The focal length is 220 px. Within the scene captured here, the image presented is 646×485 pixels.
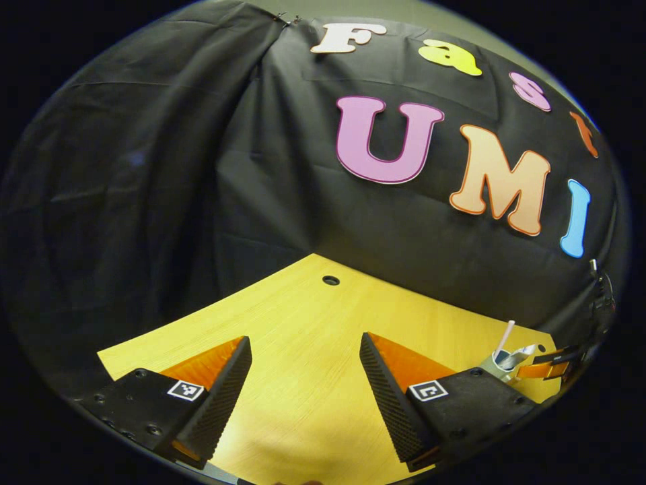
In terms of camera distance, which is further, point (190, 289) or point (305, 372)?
point (190, 289)

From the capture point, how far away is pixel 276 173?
0.695 meters

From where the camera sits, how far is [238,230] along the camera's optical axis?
770 mm

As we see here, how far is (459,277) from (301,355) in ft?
1.802

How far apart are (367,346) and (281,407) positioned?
0.814 ft

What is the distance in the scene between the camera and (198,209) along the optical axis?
2.237 feet

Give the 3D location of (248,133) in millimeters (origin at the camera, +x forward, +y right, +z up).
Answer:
(652, -260, 452)

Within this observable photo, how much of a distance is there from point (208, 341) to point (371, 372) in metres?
0.336

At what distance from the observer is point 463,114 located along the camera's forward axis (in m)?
0.422

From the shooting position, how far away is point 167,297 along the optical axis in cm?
61.5

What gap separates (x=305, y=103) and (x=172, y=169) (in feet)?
1.638

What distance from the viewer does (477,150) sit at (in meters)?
0.449

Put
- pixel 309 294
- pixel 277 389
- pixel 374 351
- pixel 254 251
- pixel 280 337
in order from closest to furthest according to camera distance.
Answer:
1. pixel 374 351
2. pixel 277 389
3. pixel 280 337
4. pixel 309 294
5. pixel 254 251

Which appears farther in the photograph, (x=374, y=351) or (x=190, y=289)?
(x=190, y=289)

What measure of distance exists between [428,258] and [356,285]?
0.821 ft

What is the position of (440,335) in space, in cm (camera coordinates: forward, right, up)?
(47.5, 32.6, -28.2)

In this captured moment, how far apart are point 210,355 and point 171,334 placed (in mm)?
316

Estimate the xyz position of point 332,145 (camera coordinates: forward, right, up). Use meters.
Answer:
(0.617, 0.035, 0.346)

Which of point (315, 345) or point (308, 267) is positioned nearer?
point (315, 345)

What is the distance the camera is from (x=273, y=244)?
753 millimetres

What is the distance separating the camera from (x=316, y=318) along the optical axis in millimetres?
462

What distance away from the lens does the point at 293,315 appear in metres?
0.453

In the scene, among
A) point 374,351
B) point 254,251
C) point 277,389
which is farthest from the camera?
point 254,251
